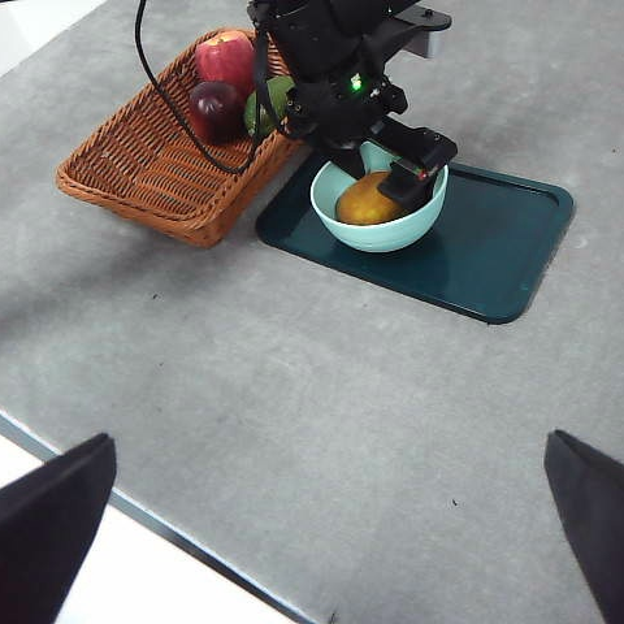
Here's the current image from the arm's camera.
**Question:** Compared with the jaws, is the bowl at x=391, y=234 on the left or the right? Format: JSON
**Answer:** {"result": "right"}

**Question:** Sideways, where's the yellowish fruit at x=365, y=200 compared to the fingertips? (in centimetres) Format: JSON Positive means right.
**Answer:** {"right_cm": 3.1}

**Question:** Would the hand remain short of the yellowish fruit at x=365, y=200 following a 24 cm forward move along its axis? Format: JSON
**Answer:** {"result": true}

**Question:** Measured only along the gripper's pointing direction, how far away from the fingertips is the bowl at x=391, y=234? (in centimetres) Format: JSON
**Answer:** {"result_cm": 36.9}

